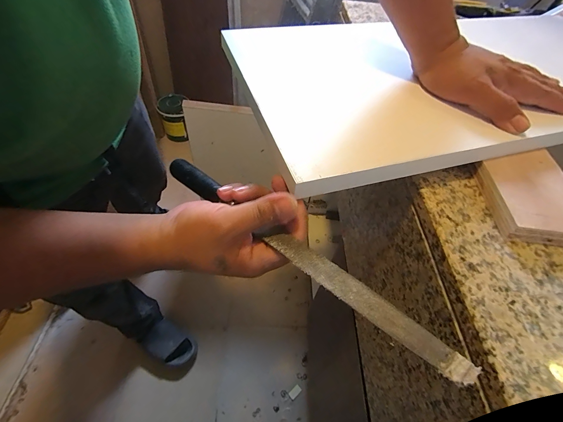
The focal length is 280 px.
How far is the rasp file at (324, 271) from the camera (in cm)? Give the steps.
Edges: (173, 160), (474, 381)
True span ≈ 31.9 cm
Span in the image = √((474 − 173)² + (381 − 160)²) = 373 px
Distance = focal length × true span / span in the image = 280 × 31.9 / 373 = 23.9 cm
